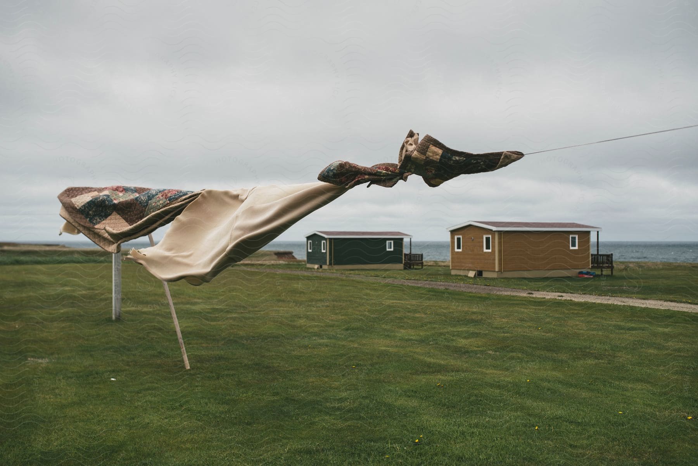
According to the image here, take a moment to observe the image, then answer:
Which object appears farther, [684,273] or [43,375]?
[684,273]

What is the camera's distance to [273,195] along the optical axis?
3.17 m

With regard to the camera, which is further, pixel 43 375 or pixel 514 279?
pixel 514 279

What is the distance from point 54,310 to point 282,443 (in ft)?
28.8

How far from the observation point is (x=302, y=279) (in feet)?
59.6

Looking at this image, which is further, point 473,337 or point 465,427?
point 473,337

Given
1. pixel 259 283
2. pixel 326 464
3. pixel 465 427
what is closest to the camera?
pixel 326 464

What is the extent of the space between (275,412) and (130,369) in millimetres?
2588

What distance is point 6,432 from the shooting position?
418 centimetres

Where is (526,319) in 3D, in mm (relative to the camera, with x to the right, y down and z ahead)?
(3722, 1814, 9758)

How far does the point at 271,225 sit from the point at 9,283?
14182 mm

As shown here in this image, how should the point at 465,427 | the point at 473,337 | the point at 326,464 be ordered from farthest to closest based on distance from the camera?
1. the point at 473,337
2. the point at 465,427
3. the point at 326,464

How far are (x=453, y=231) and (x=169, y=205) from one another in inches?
820

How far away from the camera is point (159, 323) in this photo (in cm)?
920

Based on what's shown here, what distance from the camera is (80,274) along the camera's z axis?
1730 cm

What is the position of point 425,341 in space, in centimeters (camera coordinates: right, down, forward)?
(127, 181, 776)

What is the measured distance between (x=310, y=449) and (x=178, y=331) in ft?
8.73

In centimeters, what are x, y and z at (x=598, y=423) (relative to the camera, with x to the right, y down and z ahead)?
(230, 176, 430)

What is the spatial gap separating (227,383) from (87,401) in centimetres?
146

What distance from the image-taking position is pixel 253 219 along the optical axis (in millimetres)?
3123

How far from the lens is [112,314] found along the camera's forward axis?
970 centimetres

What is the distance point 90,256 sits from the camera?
18625 mm

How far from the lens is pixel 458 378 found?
5625 mm
